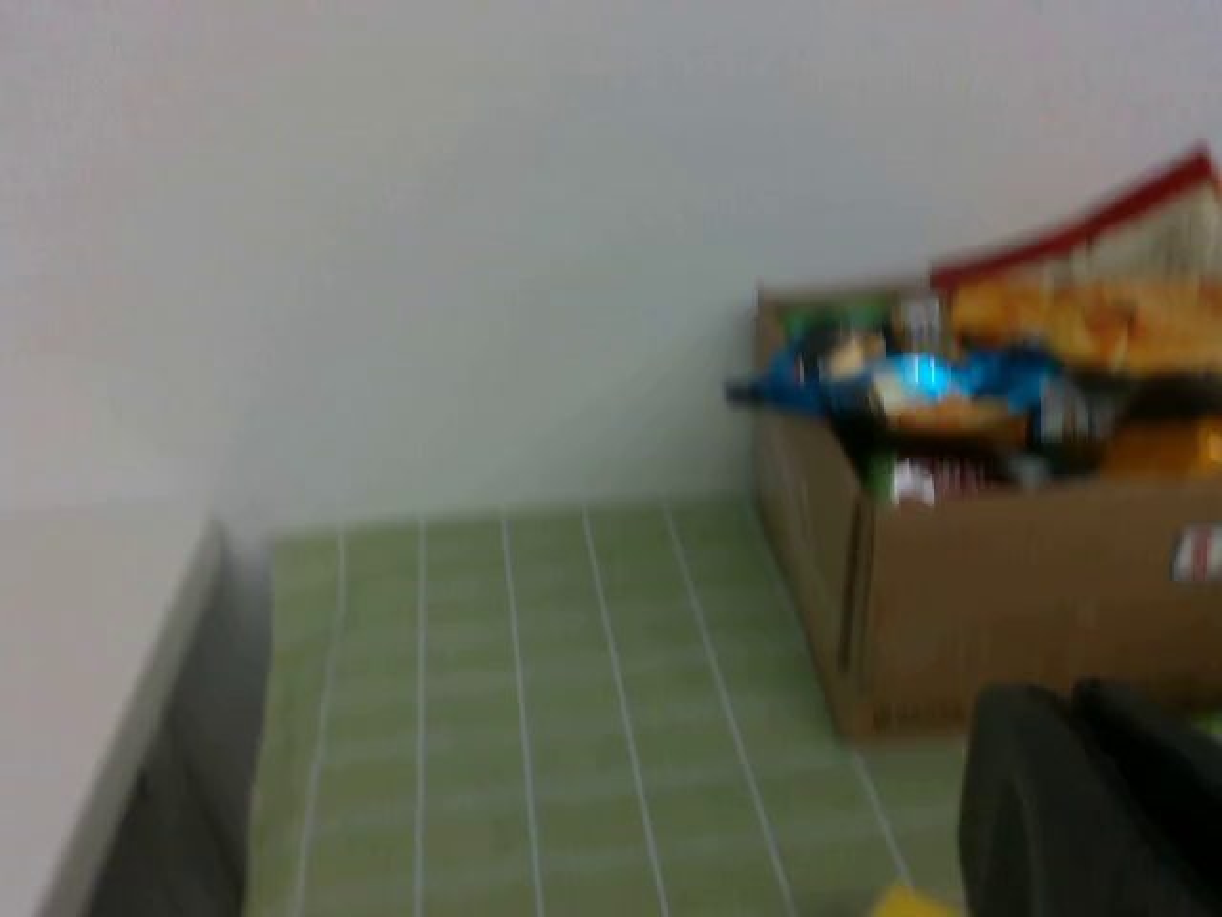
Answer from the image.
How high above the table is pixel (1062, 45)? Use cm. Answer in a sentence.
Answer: Its height is 26 cm.
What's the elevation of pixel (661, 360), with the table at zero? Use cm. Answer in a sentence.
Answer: Its height is 10 cm.
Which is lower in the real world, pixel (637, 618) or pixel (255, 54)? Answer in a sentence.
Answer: It's pixel (637, 618).
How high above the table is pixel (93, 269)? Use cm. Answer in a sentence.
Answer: It's 18 cm up.
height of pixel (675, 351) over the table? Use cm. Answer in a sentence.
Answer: It's 10 cm up.
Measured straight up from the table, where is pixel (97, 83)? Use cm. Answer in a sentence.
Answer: It's 28 cm up.
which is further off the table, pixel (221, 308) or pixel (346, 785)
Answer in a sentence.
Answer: It's pixel (221, 308).
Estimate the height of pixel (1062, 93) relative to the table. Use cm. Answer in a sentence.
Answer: It's 23 cm up.
